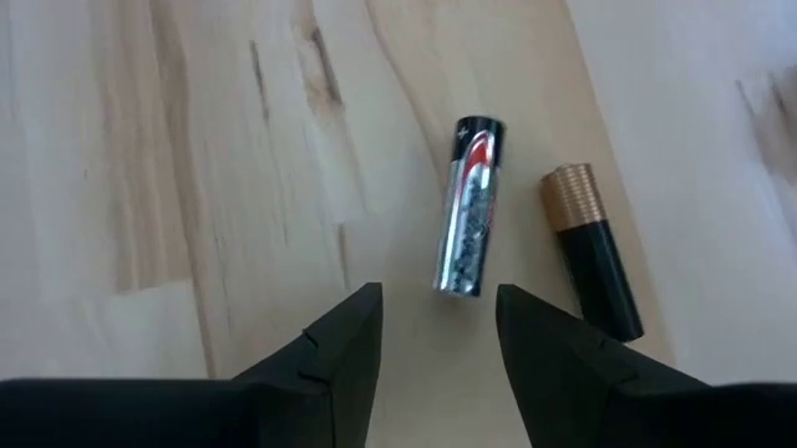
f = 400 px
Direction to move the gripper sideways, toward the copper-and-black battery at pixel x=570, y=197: right.
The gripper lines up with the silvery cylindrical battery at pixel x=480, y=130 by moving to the right.
